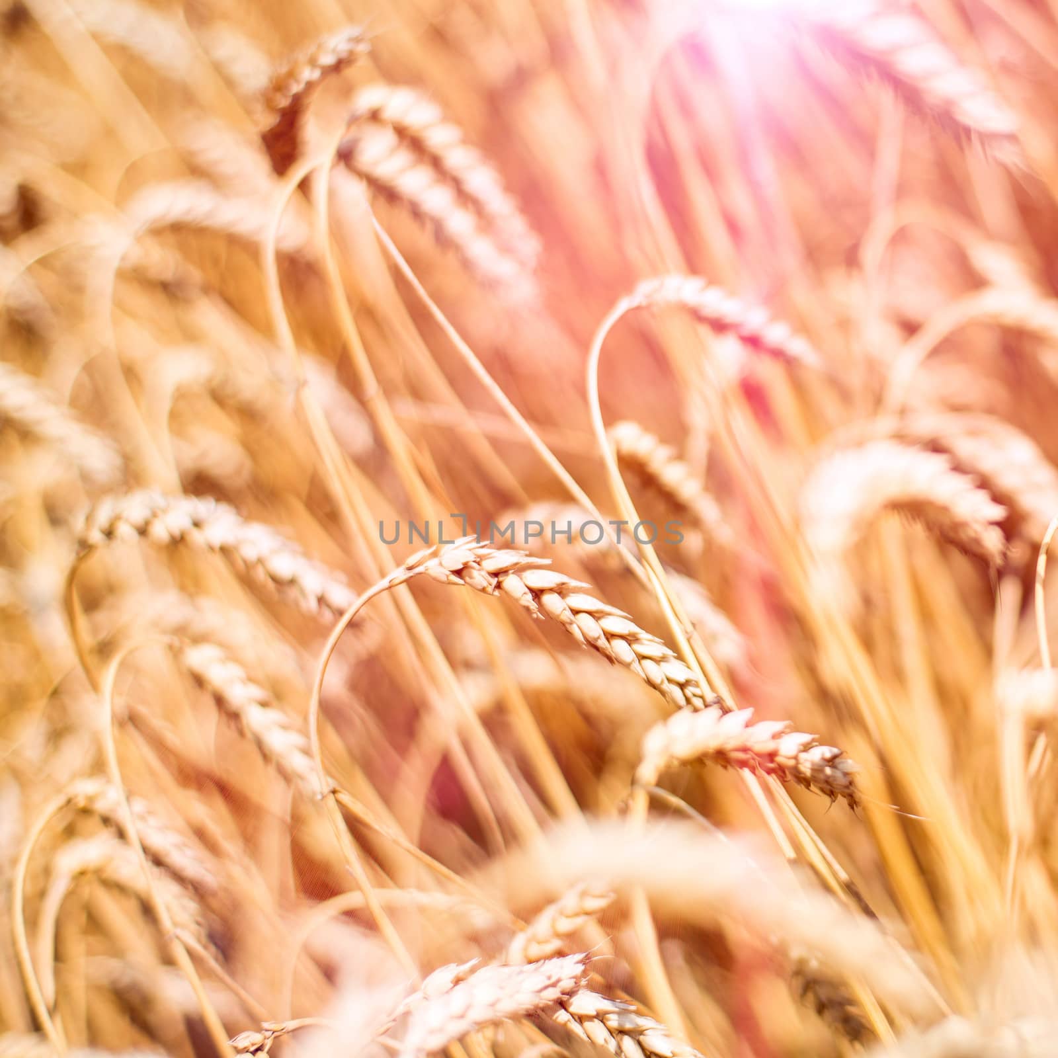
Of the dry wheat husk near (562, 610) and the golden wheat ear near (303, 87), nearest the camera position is the dry wheat husk.
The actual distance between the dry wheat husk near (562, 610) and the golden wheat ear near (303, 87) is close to 0.216 metres.
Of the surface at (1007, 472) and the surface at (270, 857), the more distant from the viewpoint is the surface at (270, 857).
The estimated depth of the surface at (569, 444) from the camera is 0.398 metres.
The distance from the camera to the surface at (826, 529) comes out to 0.262 metres.
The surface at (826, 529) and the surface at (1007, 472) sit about 0.093 metres from each other.
